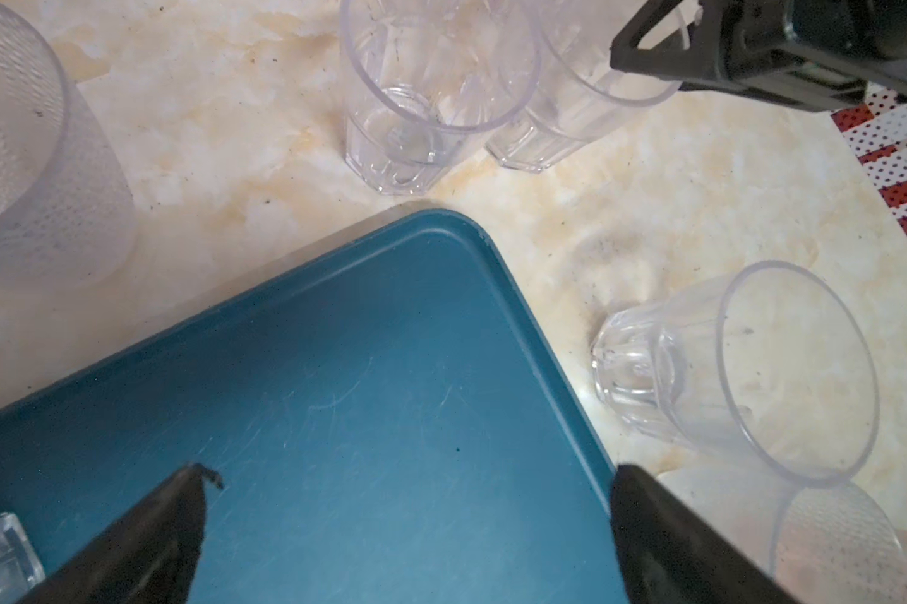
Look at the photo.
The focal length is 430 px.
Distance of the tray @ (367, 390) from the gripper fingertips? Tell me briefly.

The tray @ (367, 390) is located 12.1 centimetres from the end effector's fingertips.

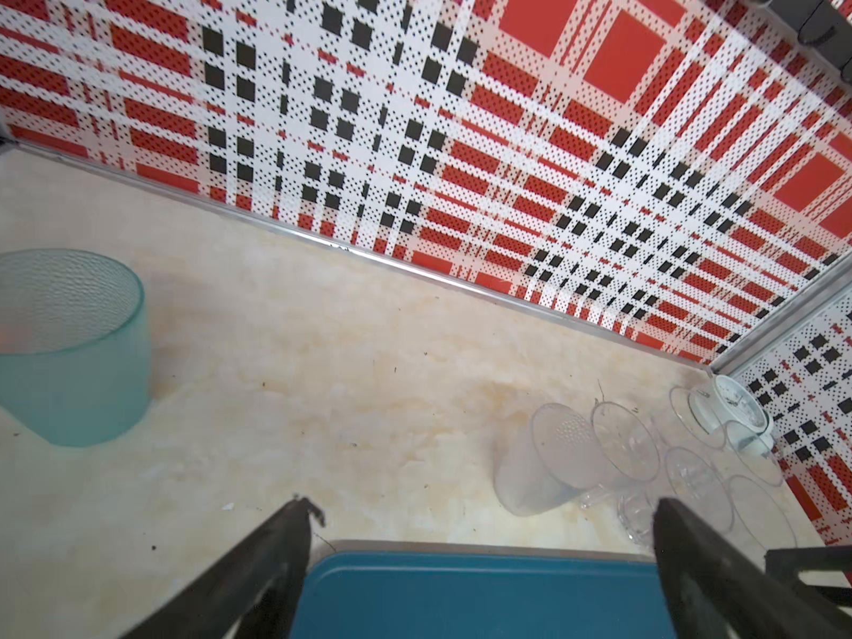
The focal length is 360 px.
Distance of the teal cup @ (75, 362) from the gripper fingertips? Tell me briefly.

The teal cup @ (75, 362) is located 24.2 centimetres from the end effector's fingertips.

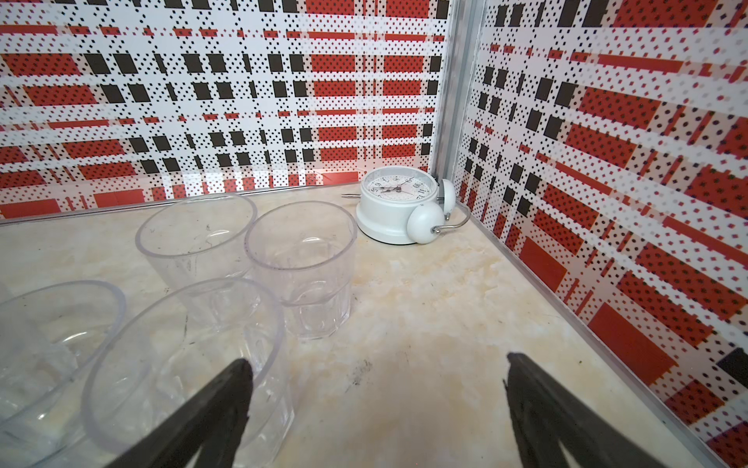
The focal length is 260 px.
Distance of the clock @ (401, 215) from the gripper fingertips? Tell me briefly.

The clock @ (401, 215) is located 23.3 centimetres from the end effector's fingertips.

